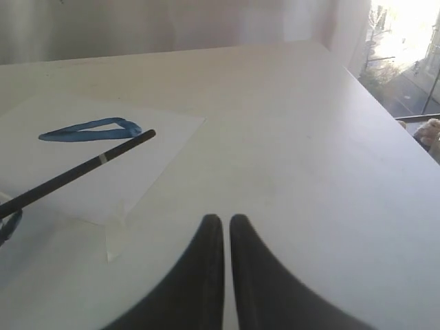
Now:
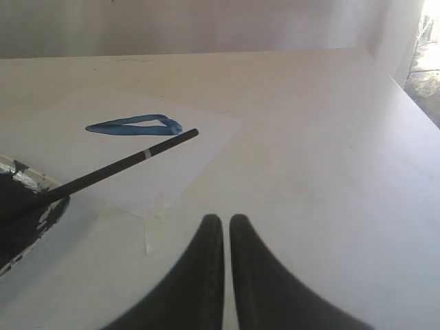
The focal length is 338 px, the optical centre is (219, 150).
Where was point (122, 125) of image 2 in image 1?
[78, 131]
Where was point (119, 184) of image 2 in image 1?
[77, 192]
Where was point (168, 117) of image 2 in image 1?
[126, 119]
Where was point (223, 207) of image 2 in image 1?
[187, 207]
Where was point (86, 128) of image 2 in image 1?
[39, 137]
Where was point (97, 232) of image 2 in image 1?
[54, 244]
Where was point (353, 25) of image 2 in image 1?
[306, 18]
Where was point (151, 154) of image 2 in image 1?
[107, 159]
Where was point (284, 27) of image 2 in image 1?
[240, 23]
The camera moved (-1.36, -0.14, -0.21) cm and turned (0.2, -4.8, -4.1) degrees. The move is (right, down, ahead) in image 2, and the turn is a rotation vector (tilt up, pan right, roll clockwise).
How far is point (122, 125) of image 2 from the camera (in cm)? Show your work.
Match in image 1: (78, 131)
Lens distortion: small
Without the rotation = (78, 131) rotated by (-0.2, 4.8, 4.1) degrees = (112, 124)
Disparity in x = 112 - 122 = -10 px
Pixels from centre = 112 - 219 = -107 px
Depth = (focal length · move right - pixels from centre · move ahead) / disparity = (338 · (-1.36) - (-107) · (-0.21)) / (-10) = (-459.68 - 22.47) / (-10) = -482.15 / (-10) = 48.2 cm
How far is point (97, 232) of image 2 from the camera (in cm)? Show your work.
Match in image 1: (54, 244)
Lens distortion: small
Without the rotation = (54, 244) rotated by (-0.2, 4.8, 4.1) degrees = (82, 231)
Disparity in x = 82 - 97 = -15 px
Pixels from centre = 82 - 219 = -137 px
Depth = (focal length · move right - pixels from centre · move ahead) / disparity = (338 · (-1.36) - (-137) · (-0.21)) / (-15) = (-459.68 - 28.77) / (-15) = -488.45 / (-15) = 32.6 cm
